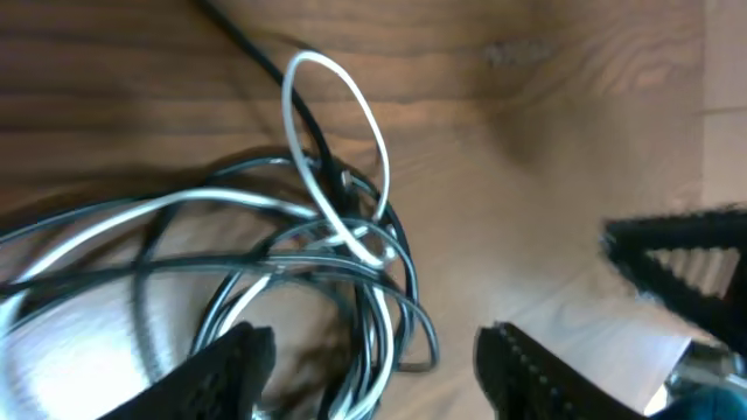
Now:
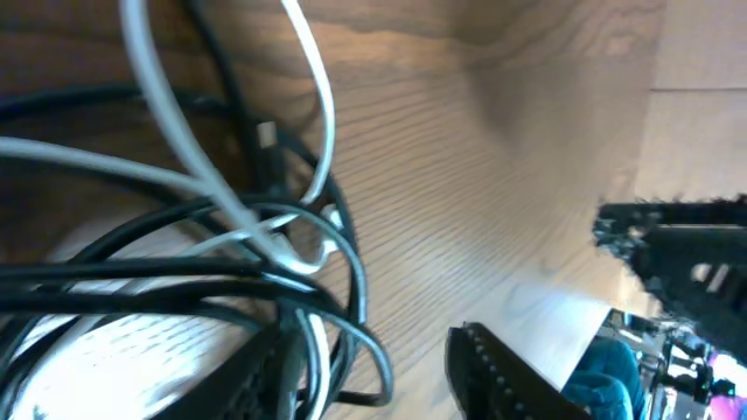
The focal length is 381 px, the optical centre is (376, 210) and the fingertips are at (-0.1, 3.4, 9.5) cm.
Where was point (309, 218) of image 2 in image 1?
[377, 231]
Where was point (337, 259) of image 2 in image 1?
[396, 260]
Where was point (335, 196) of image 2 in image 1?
[393, 219]
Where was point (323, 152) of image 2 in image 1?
[383, 187]
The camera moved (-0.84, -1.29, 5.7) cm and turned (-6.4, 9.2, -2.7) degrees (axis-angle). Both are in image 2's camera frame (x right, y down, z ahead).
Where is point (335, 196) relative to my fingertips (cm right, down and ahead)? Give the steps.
In image 1: (393, 219)
Lens distortion: small
Without the rotation = (393, 219) rotated by (6.4, -9.2, 2.7) degrees = (332, 176)
Parallax in y = 176 - 196 = -20 px
Pixels from centre = 176 - 210 = -34 px
Depth = (focal length * move down - pixels from centre * move ahead) / parallax = (381 * (-1.29) - (-34) * 5.7) / (-20) = (-491.49 - (-193.8)) / (-20) = -297.69 / (-20) = 14.9 cm
Right of the camera = (x - centre x) * depth / focal length = (335 - 376) * 14.9 / 381 = -1.6 cm
Down from the camera = (y - centre y) * depth / focal length = (196 - 210) * 14.9 / 381 = -0.5 cm
From the fingertips = (right, down, depth) - fingertips = (-1.6, -0.5, 14.9) - (-0.1, 3.4, 9.5) = (-1.5, -3.9, 5.4) cm
Is that point where the fingertips would close? no
